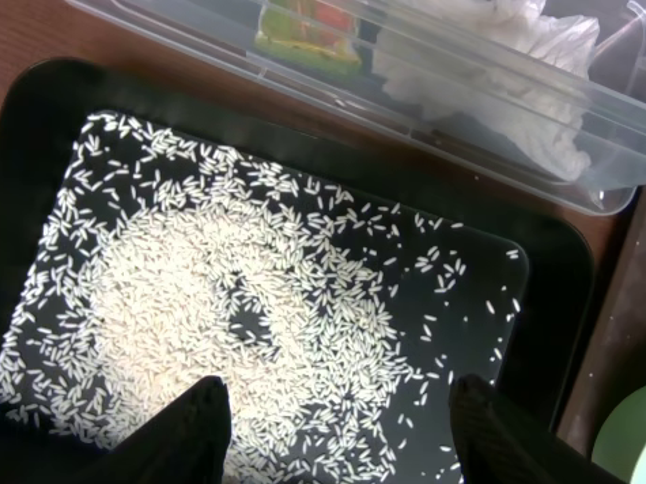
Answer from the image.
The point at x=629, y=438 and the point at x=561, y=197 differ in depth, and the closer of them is the point at x=629, y=438.
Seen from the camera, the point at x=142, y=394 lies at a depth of 22.5 centimeters.
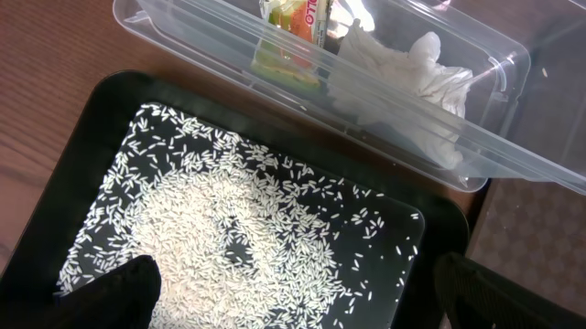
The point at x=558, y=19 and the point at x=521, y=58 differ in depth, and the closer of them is the point at x=558, y=19.
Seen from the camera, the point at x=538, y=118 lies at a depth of 21.9 centimeters.
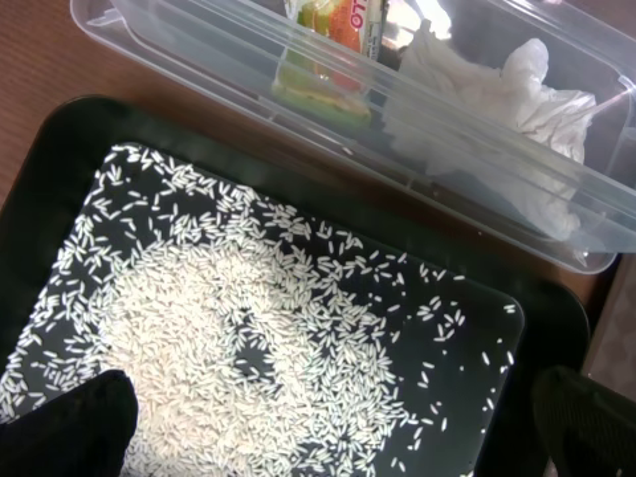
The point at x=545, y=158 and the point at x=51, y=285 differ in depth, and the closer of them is the point at x=545, y=158.
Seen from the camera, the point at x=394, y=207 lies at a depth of 23.7 centimeters.
